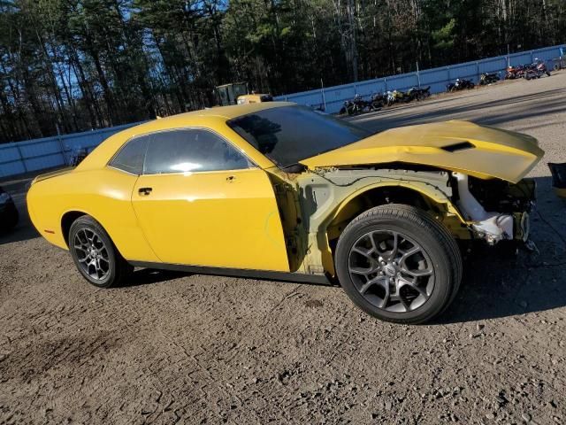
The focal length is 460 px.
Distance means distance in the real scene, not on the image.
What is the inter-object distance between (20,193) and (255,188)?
46.7ft

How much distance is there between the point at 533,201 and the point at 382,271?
1426 millimetres

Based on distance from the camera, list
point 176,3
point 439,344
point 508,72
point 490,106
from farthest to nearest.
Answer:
point 176,3, point 508,72, point 490,106, point 439,344

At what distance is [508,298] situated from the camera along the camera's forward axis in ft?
10.4

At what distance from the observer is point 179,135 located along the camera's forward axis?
3.97m

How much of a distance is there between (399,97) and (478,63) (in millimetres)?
10254

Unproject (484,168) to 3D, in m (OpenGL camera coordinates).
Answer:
(1.21, 0.26, -2.79)

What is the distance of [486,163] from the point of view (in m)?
2.89

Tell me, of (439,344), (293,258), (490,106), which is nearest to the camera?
(439,344)

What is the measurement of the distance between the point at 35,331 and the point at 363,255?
115 inches

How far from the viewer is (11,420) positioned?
2.80m

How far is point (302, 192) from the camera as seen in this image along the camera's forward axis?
3.25 m

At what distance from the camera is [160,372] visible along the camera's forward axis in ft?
10.0

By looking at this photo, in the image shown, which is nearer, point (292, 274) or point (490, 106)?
point (292, 274)

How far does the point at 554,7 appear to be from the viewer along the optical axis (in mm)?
57000

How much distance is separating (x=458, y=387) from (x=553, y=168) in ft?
10.8

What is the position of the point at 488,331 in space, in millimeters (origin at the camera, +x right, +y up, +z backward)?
(1274, -737, -2869)

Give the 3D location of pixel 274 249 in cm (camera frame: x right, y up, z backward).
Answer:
(-6, -27, -338)

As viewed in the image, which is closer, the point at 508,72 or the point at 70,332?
the point at 70,332

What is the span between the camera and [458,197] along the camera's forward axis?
9.66ft

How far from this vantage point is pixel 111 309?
4.20 metres

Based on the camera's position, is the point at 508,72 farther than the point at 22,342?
Yes

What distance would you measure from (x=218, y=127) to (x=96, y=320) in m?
1.99
